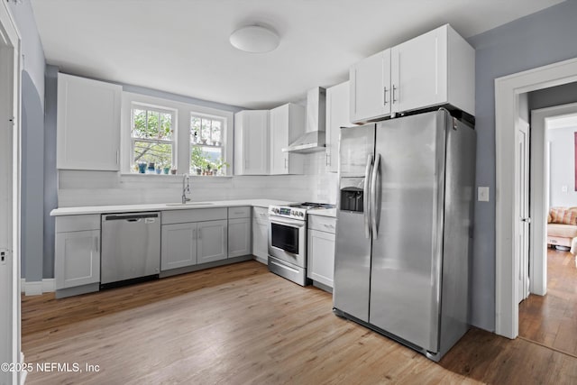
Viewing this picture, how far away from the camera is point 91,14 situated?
91.5 inches

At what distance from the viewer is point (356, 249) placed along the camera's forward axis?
2.49 metres

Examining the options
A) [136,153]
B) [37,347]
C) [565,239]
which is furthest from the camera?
[565,239]

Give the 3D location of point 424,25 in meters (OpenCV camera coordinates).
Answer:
(1.13, -1.38, 2.38)

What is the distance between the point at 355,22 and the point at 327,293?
2.69 meters

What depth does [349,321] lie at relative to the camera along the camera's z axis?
2.59 meters

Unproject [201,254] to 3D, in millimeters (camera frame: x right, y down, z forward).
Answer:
(-1203, 860, 3959)

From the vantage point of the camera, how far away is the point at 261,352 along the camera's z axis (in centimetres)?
209

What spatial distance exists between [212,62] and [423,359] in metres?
3.41

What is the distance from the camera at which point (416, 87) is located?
7.54 ft

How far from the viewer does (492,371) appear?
1905 mm

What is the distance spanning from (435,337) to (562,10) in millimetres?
2517

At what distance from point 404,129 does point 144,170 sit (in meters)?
3.51

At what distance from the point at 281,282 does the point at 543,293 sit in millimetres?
2958

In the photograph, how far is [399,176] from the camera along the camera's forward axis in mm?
2203

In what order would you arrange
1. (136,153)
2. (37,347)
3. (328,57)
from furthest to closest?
(136,153) > (328,57) > (37,347)

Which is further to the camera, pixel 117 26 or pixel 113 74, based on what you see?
pixel 113 74

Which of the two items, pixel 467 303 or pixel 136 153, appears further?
pixel 136 153

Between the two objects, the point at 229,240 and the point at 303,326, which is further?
the point at 229,240

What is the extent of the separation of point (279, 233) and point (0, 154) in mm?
2820

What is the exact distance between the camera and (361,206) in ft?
8.30

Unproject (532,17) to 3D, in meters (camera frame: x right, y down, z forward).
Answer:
(1.87, -1.34, 2.20)

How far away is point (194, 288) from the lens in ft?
11.0
